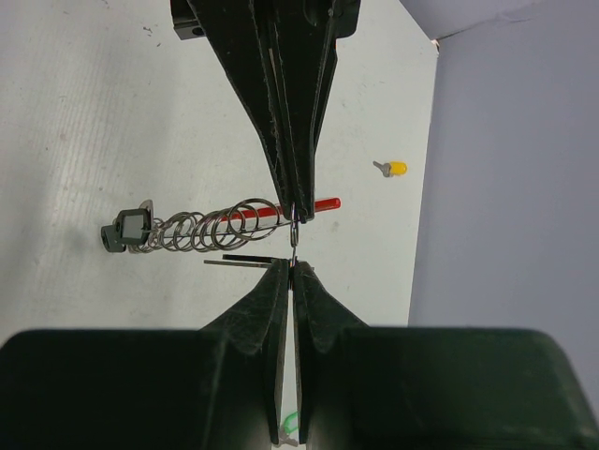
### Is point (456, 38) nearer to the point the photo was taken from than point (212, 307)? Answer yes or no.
No

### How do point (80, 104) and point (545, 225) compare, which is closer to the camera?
Point (80, 104)

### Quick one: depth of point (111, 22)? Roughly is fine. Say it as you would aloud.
Thirty-four centimetres

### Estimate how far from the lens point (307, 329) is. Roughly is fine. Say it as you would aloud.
Eight centimetres

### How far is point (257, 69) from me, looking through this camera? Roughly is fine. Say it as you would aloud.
Twelve centimetres

